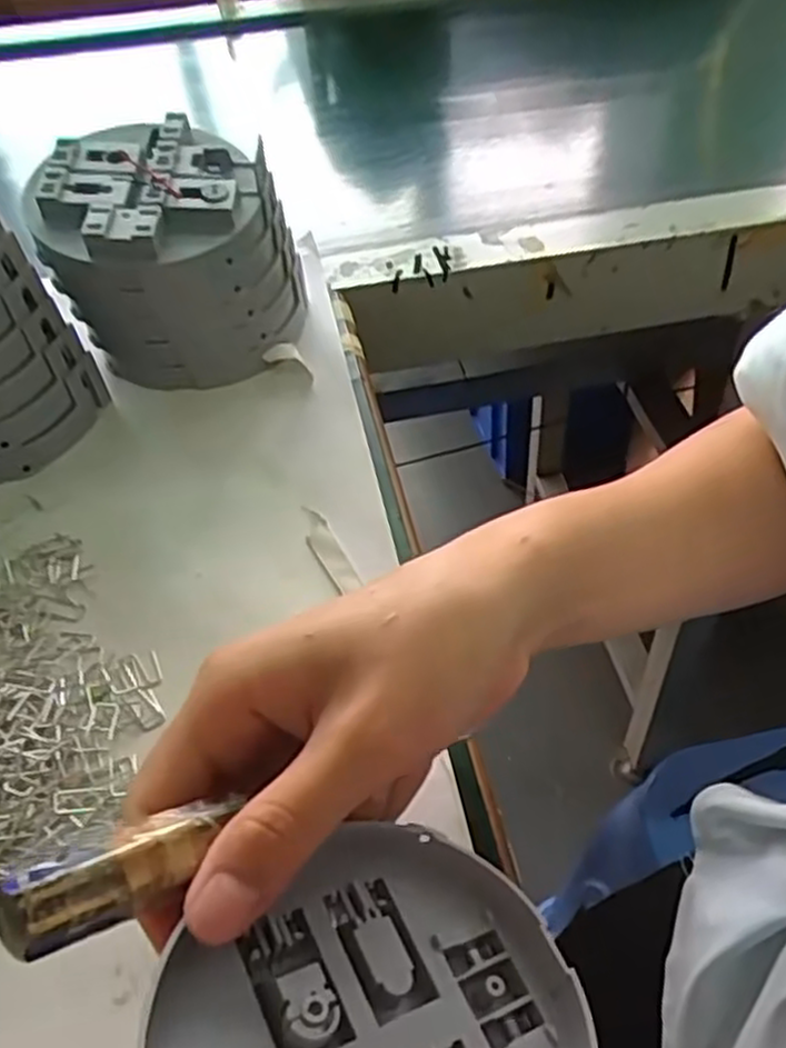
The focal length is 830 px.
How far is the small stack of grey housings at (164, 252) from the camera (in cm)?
39.8
